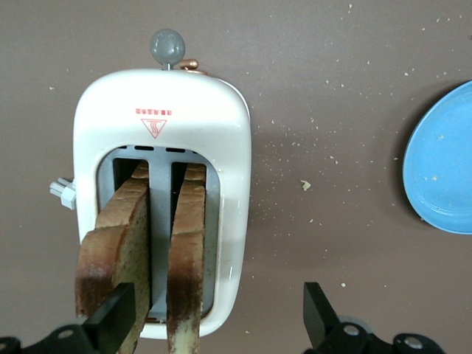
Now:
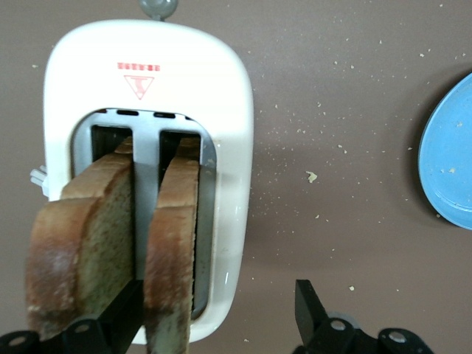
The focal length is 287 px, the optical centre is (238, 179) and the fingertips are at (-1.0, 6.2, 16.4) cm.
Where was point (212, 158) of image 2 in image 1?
[216, 185]
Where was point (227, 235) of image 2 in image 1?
[229, 248]
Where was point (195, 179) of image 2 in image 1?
[202, 206]
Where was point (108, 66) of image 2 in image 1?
[127, 111]
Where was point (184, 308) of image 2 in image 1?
[197, 315]
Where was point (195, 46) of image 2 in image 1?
[201, 92]
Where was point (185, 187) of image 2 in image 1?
[195, 215]
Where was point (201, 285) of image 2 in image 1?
[208, 289]
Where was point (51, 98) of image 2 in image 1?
[80, 137]
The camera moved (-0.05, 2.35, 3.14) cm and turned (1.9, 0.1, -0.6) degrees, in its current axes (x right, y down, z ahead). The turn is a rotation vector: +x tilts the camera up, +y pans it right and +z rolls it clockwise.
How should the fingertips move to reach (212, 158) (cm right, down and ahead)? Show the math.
In image 1: (216, 185)
Lens distortion: small
Corrected for the turn = (216, 185) rotated by (-1.9, -0.1, 0.6) degrees = (215, 194)
Disparity in y = 194 − 158 = 36 px
Pixels from centre = 194 − 179 = 15 px
Depth = (focal length × move down − pixels from centre × move ahead) / disparity = (287 × 2.35 − 15 × 3.14) / 36 = (674.45 − 47.1) / 36 = 627.35 / 36 = 17.4 cm
Right of the camera = (x − centre x) × depth / focal length = (212 − 238) × 17.4 / 287 = -1.6 cm
Down from the camera = (y − centre y) × depth / focal length = (158 − 179) × 17.4 / 287 = -1.3 cm
Offset = (right, down, depth) − fingertips = (-1.6, -1.3, 17.4) − (-1.0, 6.2, 16.4) = (-0.6, -7.5, 1.0) cm
Between the fingers? no
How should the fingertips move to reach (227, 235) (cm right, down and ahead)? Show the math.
In image 1: (229, 248)
Lens distortion: small
Corrected for the turn = (229, 248) rotated by (-1.9, -0.1, 0.6) degrees = (228, 258)
Disparity in y = 258 − 235 = 23 px
Pixels from centre = 258 − 179 = 79 px
Depth = (focal length × move down − pixels from centre × move ahead) / disparity = (287 × 2.35 − 79 × 3.14) / 23 = (674.45 − 248.06) / 23 = 426.39 / 23 = 18.5 cm
Right of the camera = (x − centre x) × depth / focal length = (227 − 238) × 18.5 / 287 = -0.7 cm
Down from the camera = (y − centre y) × depth / focal length = (235 − 179) × 18.5 / 287 = 3.6 cm
Offset = (right, down, depth) − fingertips = (-0.7, 3.6, 18.5) − (-1.0, 6.2, 16.4) = (0.3, -2.6, 2.1) cm
Between the fingers? no
